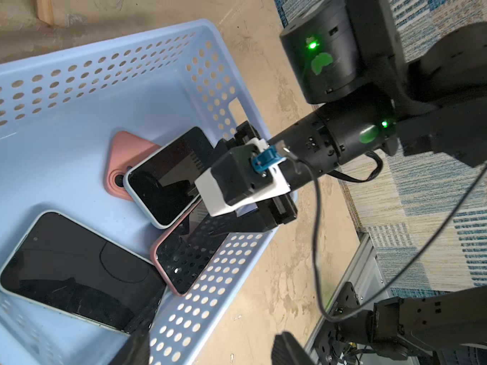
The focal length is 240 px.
(1) camera to the phones at [83, 267] distance pls
Give it in cm. Roughly is fine.
Solution: about 23 centimetres
(2) Left or right: where is the phones at [83, 267] relative to the jaws?
Solution: left
